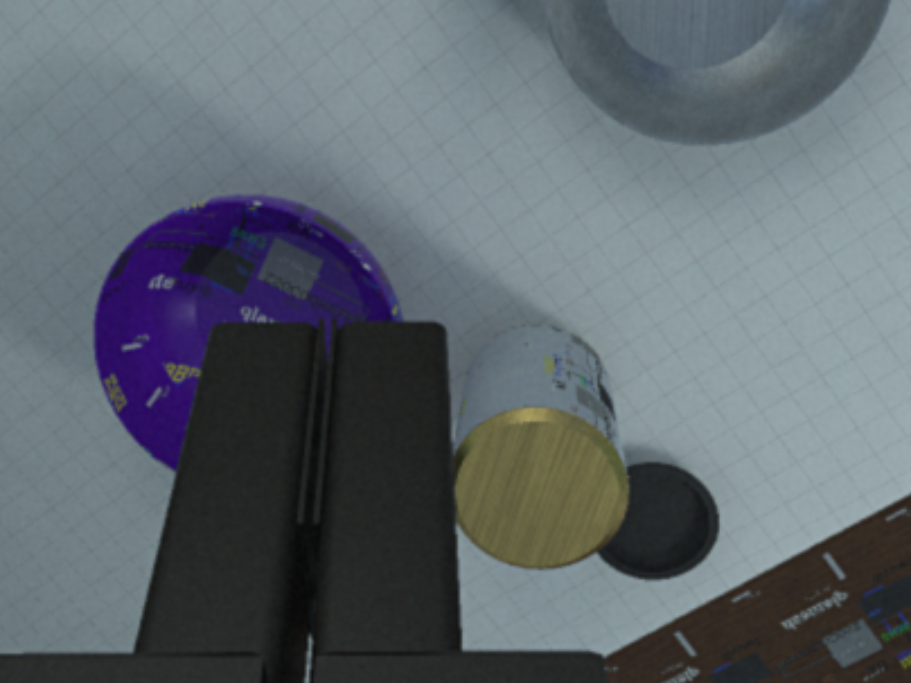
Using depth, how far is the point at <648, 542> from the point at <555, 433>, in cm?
16.4

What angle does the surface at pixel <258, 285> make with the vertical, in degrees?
90

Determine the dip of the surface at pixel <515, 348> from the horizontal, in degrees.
90

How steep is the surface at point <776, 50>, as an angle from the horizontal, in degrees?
37

